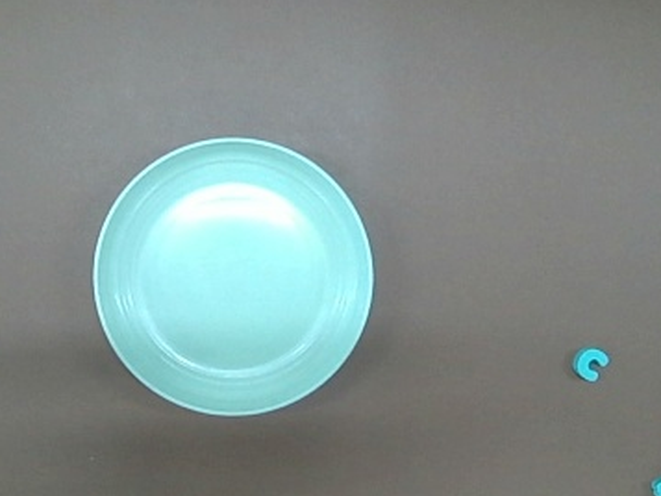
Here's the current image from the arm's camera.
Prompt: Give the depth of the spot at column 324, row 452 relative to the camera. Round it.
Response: 54 cm

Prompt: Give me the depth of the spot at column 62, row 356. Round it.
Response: 51 cm

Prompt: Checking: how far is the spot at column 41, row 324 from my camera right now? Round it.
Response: 51 cm

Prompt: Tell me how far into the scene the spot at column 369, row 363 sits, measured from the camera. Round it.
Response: 55 cm

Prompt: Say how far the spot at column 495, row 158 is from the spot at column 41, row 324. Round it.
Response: 36 cm

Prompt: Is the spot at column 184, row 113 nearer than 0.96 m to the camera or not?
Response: yes

